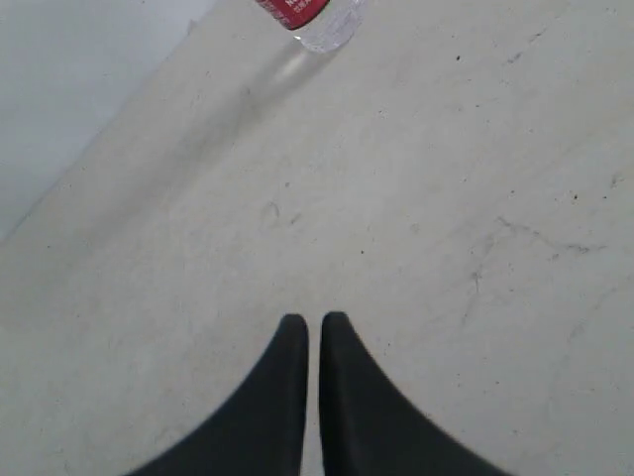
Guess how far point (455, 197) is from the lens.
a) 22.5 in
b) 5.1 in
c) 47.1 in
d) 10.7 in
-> d
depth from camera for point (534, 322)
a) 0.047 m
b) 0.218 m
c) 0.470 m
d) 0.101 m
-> b
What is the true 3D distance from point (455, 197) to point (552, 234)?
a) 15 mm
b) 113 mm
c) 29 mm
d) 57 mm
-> d
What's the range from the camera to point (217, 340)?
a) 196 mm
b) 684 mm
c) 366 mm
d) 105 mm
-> c
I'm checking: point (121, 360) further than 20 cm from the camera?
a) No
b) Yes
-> b
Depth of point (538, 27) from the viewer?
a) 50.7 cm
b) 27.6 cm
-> b
